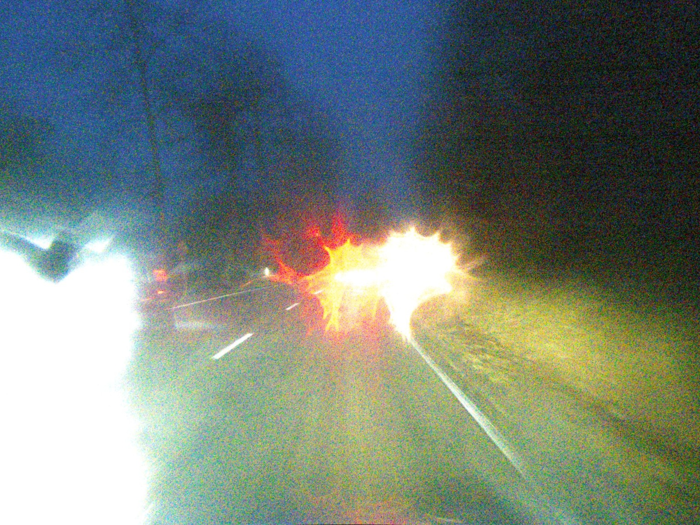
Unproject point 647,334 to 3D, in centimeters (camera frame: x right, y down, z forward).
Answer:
(362, 84, 861)

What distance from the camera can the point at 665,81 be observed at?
15.3m

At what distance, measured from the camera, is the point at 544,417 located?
21.2ft

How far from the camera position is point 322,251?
92.6 feet

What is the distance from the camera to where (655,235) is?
16.5 m

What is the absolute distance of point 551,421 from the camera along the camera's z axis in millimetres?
6276

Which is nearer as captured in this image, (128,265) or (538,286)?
(128,265)

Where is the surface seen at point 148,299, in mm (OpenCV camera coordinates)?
(-3210, 555, 11202)

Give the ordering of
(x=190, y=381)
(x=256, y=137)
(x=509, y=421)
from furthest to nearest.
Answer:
(x=256, y=137) → (x=190, y=381) → (x=509, y=421)

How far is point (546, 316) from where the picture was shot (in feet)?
41.0

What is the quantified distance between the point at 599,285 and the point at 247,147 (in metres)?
48.0

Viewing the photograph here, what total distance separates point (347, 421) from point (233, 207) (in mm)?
47988

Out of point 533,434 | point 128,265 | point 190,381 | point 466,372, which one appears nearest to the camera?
point 533,434

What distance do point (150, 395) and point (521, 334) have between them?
23.0 feet

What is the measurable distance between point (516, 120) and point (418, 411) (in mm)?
19641

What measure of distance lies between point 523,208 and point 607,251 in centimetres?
1094

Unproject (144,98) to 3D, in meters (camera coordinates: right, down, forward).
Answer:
(-10.31, -7.83, 35.35)

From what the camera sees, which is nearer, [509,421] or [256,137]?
[509,421]

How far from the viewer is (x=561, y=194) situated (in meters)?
23.6

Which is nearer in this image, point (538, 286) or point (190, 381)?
point (190, 381)

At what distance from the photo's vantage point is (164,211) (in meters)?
36.0

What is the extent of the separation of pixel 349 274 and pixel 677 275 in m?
16.7

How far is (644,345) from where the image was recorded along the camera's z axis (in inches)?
330
